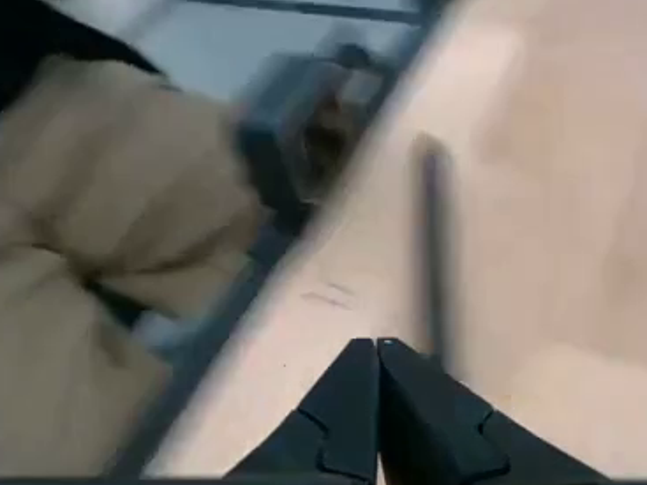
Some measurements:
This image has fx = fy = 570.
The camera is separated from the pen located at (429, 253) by 21.0 cm.
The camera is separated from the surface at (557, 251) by 20.1 cm.
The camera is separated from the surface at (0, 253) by 53.3 cm.
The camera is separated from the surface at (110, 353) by 51.2 cm.
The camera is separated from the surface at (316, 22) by 189.0 cm.
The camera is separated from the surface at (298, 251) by 22.2 cm.
